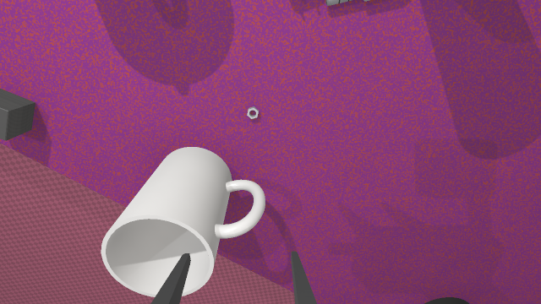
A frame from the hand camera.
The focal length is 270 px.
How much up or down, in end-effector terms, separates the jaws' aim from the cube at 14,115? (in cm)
0.5 cm up.
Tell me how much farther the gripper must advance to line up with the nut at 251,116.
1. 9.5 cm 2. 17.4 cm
2.
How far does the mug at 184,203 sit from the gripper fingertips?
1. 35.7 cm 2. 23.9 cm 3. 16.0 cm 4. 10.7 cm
4.
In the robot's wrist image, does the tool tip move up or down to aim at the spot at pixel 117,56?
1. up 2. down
1.
